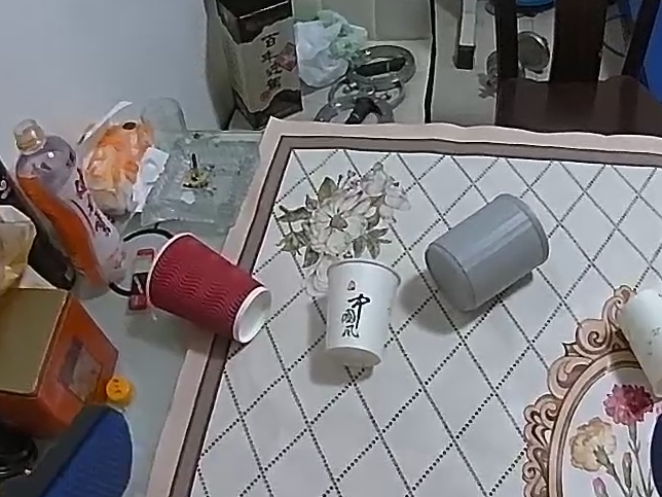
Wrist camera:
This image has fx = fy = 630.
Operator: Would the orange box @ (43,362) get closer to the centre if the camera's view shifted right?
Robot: no
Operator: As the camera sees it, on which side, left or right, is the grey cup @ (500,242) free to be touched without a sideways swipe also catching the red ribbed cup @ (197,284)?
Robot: right
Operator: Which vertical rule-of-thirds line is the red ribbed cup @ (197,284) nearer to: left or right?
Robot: left
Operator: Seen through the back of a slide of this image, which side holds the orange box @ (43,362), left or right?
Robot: right
